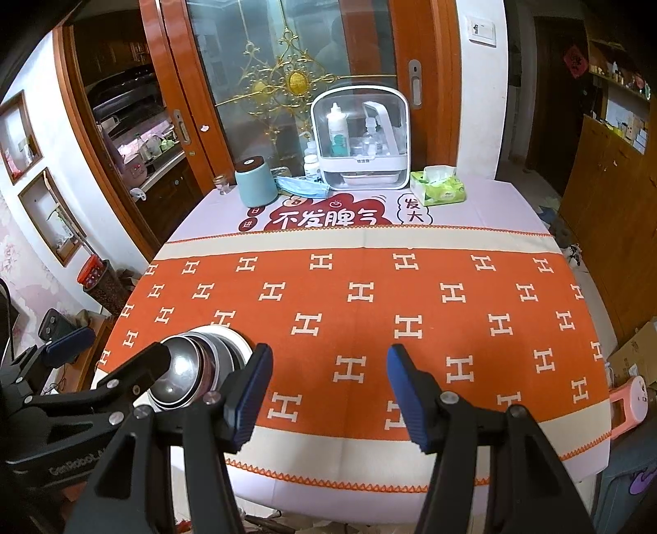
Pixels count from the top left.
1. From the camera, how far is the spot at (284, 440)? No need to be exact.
303 millimeters
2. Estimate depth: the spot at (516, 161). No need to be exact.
2366 millimeters
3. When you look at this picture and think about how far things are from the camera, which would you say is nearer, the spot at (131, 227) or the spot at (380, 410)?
The spot at (380, 410)
